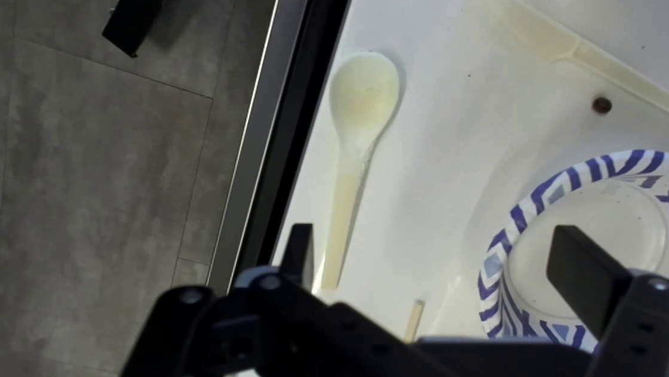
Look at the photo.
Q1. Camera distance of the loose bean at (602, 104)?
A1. Around 241 mm.

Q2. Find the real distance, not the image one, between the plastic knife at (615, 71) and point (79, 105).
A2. Around 1193 mm.

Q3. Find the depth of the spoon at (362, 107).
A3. Around 244 mm.

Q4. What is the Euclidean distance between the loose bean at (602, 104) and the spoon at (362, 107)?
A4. Around 133 mm.

